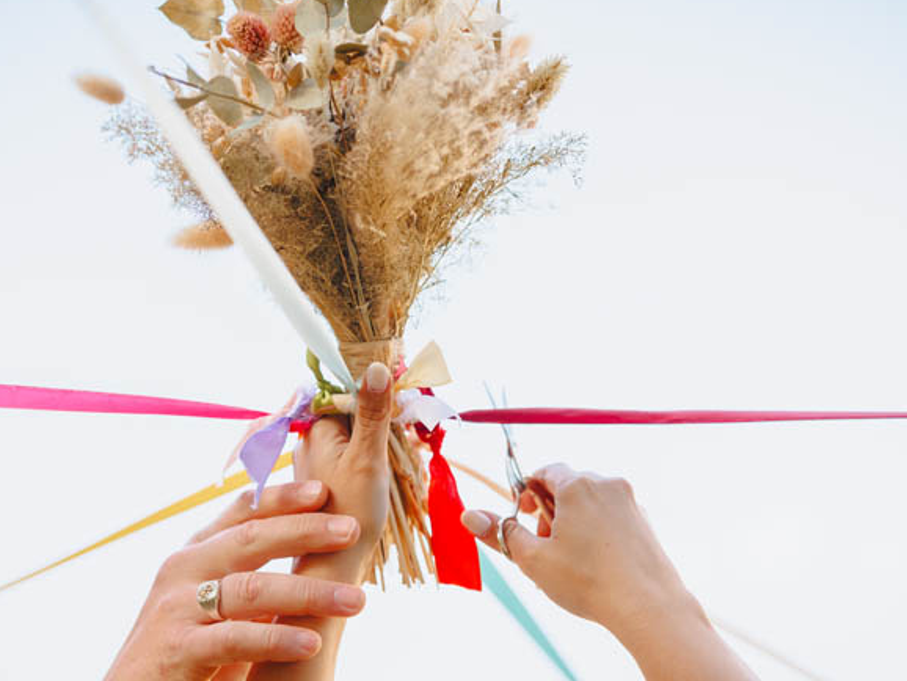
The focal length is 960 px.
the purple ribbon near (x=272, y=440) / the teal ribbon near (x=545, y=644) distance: 7 inches.
